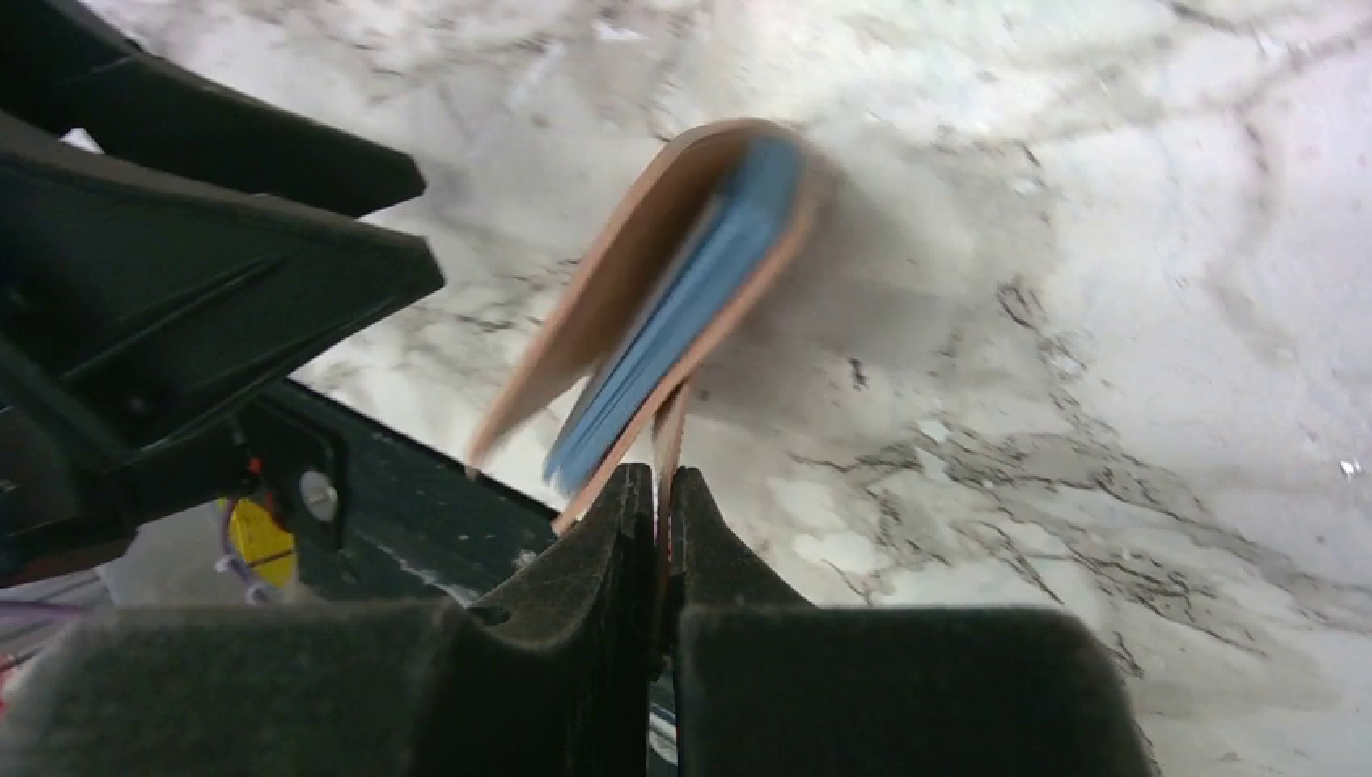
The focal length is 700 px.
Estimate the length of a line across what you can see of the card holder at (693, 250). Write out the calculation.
Actual size ≈ 10.5 cm
Edge pixels: (559, 488), (770, 124)
Apparent size = sqrt((770 - 559)^2 + (488 - 124)^2) = 421 px
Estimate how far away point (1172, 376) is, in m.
0.16
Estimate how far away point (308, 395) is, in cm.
36.3
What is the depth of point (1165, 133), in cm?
15.2
